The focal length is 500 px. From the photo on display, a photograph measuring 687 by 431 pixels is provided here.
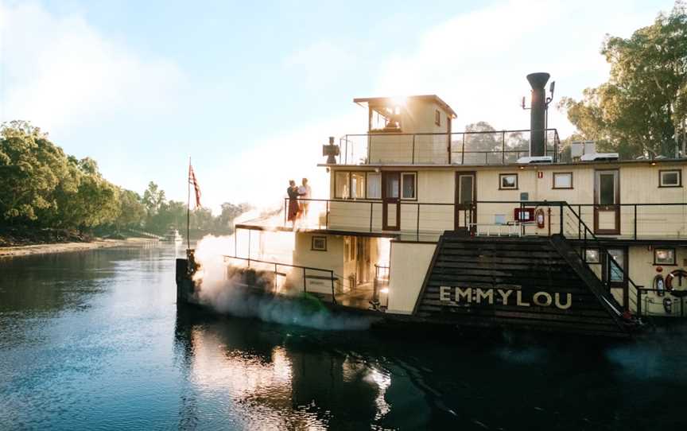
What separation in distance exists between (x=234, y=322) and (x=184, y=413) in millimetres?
9593

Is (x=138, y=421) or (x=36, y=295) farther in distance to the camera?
(x=36, y=295)

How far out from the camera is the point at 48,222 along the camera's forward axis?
72.1 metres

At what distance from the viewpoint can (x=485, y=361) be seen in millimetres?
15922

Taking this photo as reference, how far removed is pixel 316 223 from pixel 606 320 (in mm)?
11087

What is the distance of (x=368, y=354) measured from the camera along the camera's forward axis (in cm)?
1658

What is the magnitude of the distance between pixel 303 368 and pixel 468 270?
597 centimetres

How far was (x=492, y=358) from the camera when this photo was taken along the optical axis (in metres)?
16.2

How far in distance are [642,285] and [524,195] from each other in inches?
197

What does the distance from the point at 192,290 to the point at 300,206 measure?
26.3 ft

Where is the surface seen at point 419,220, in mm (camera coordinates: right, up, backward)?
(2922, -199, -19109)

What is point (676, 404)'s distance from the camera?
12.6 metres

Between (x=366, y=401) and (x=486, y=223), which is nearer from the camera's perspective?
(x=366, y=401)

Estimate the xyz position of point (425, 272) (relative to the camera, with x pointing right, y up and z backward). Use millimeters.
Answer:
(2667, -1860, -16250)

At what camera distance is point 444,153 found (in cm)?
2134

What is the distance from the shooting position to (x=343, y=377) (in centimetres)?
1464

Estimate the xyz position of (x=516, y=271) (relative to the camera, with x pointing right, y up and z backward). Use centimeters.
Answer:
(518, -168, -1487)

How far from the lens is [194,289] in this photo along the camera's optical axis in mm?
24453

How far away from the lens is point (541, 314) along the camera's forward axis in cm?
1462

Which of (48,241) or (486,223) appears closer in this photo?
(486,223)

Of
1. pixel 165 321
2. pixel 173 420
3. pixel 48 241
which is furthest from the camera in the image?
pixel 48 241

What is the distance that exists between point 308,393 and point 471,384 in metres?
4.58

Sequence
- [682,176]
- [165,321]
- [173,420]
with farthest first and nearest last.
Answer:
1. [165,321]
2. [682,176]
3. [173,420]
